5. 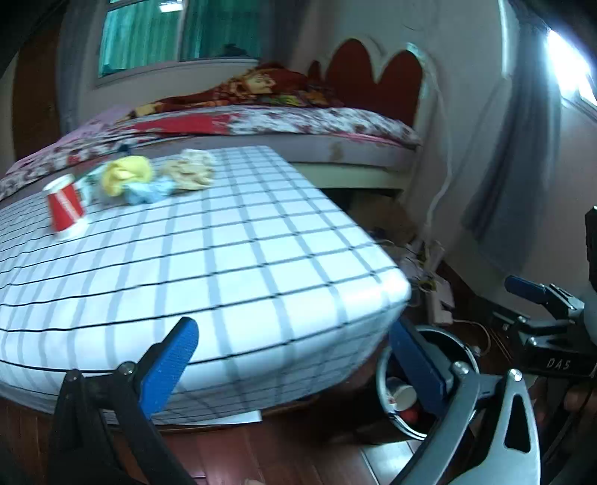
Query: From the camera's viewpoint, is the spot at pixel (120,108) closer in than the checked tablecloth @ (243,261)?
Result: No.
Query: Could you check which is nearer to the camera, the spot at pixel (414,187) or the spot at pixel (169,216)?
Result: spot at pixel (169,216)
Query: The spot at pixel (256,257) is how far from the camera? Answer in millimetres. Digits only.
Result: 210
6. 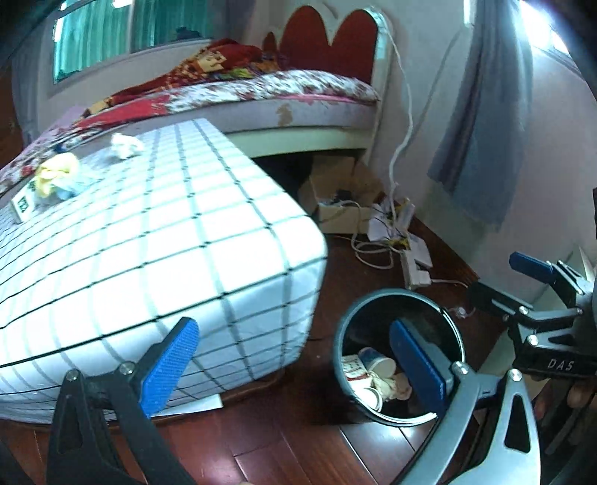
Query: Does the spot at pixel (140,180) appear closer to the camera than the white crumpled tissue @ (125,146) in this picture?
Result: Yes.
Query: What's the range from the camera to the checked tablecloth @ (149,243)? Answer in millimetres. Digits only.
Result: 148
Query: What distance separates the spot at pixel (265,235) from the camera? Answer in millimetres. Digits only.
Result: 156
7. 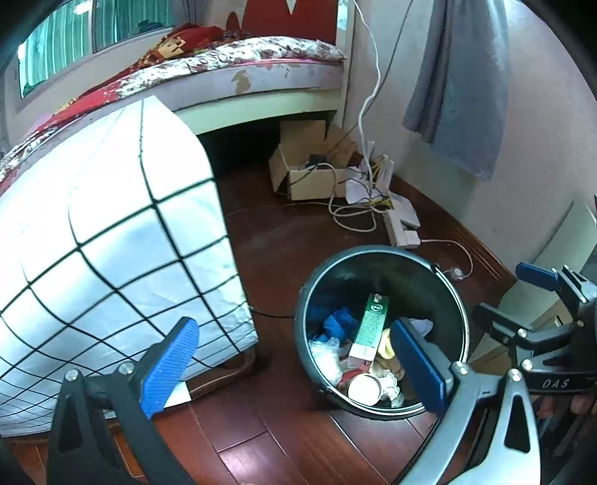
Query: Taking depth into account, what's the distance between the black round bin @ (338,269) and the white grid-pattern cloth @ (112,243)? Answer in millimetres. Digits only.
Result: 279
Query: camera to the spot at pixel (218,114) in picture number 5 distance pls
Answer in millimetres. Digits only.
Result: 582
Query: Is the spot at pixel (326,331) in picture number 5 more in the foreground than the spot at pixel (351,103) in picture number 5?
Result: Yes.
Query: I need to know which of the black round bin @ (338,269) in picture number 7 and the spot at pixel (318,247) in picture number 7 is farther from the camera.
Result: spot at pixel (318,247) in picture number 7
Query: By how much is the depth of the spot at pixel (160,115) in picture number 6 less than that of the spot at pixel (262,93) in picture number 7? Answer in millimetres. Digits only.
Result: 144
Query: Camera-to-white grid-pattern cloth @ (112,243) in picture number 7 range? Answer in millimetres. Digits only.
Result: 85
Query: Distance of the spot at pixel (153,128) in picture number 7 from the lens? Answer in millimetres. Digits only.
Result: 131
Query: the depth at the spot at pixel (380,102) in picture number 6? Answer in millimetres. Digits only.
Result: 746
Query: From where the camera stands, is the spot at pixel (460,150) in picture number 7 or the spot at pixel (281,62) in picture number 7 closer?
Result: spot at pixel (460,150) in picture number 7
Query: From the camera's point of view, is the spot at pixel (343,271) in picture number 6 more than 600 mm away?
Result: Yes.
